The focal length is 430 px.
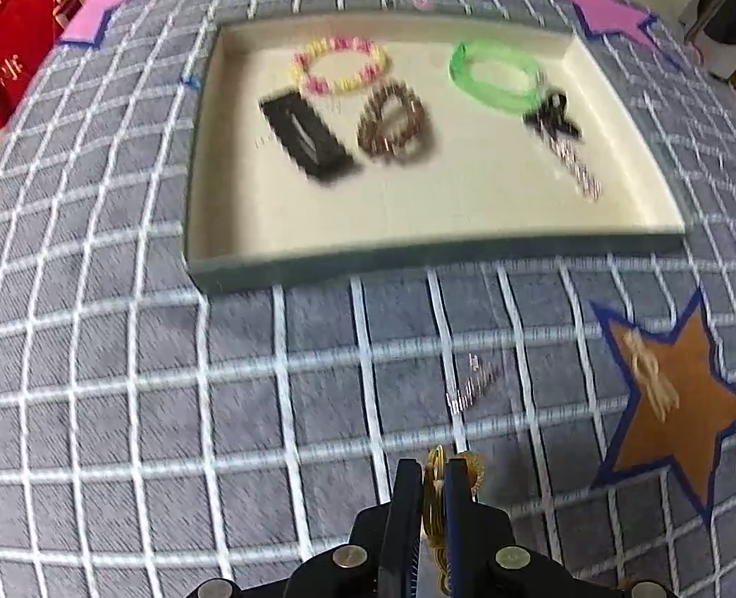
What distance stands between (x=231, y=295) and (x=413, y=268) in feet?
0.31

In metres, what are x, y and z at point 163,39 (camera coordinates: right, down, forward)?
(-0.187, -0.233, 0.304)

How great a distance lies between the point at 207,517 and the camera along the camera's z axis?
0.564ft

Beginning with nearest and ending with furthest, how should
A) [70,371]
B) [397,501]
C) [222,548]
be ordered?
[397,501]
[222,548]
[70,371]

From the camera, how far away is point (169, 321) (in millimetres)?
206

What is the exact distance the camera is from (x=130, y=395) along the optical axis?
191mm

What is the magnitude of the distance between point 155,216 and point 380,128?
0.14 meters

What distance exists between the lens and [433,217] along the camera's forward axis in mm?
237

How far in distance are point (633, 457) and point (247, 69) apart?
1.172 feet

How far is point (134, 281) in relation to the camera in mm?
215

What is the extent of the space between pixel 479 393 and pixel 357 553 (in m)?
0.14

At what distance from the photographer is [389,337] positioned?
21.0cm

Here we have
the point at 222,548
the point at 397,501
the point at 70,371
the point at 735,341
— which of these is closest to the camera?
the point at 397,501

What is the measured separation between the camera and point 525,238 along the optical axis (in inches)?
8.06

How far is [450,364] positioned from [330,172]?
12.8cm

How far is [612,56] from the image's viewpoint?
0.35m

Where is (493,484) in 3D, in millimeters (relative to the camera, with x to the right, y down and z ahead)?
(58, 87, 185)

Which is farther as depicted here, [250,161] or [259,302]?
[250,161]

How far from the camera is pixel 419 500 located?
0.317 ft

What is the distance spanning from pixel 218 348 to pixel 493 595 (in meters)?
0.17

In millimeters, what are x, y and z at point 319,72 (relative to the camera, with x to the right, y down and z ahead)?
(-39, -162, 281)

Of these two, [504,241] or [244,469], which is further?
[504,241]

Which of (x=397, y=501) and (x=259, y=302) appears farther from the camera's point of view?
(x=259, y=302)
